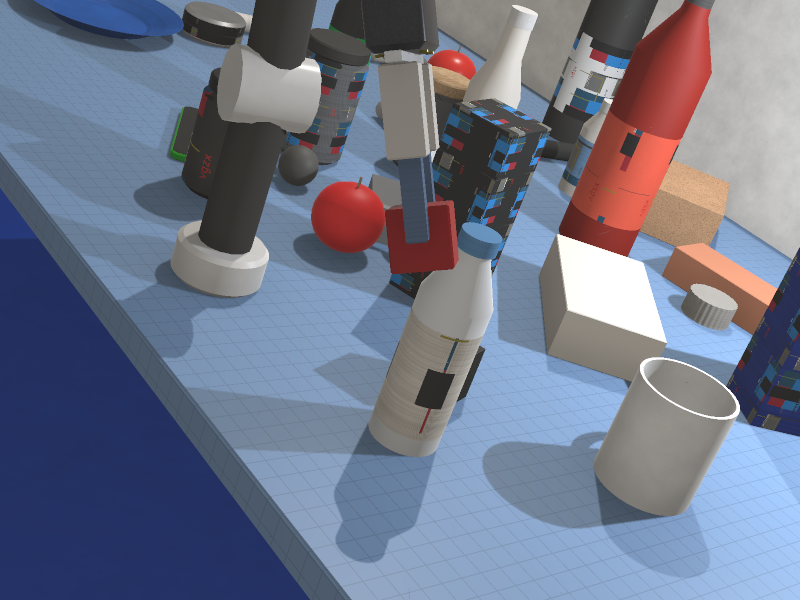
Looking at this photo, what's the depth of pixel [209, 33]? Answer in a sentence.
Its depth is about 62.1 inches.
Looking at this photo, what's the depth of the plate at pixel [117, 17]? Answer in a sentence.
Its depth is about 61.0 inches.
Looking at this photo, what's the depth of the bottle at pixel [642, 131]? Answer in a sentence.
Its depth is about 51.0 inches.
